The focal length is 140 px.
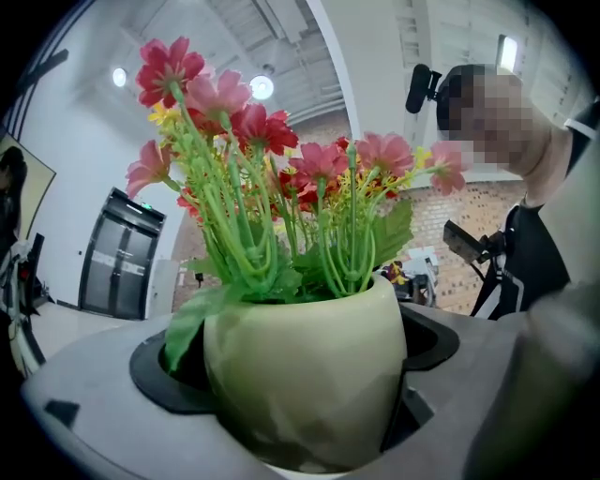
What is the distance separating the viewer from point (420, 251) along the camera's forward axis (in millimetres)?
1257

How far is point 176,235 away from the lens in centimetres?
358.4

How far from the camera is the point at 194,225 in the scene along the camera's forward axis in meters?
3.272

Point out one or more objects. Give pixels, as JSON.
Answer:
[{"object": "pale green flower pot", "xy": [306, 375]}]

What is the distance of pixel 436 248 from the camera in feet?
3.911

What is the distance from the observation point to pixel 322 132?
2.659m

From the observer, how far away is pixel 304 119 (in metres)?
3.257

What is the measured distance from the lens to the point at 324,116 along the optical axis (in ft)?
9.744

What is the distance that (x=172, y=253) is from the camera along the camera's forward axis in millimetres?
3357
